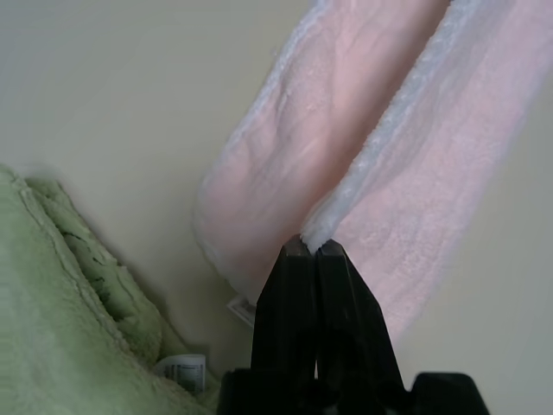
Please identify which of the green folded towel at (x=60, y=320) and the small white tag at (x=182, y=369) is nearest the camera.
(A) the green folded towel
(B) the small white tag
(A)
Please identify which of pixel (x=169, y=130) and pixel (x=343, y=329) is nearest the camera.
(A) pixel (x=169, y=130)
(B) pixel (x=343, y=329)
(B)
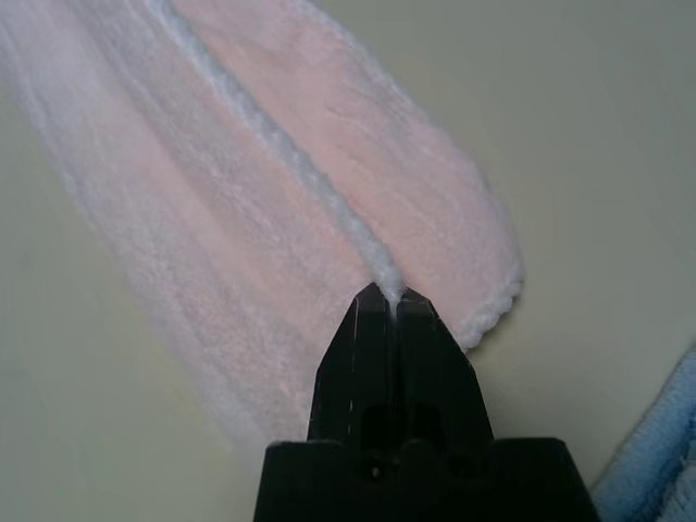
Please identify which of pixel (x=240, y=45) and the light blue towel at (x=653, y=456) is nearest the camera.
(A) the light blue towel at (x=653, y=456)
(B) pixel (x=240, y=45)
(A)
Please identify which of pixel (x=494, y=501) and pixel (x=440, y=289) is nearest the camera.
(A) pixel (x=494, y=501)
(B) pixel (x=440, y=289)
(A)
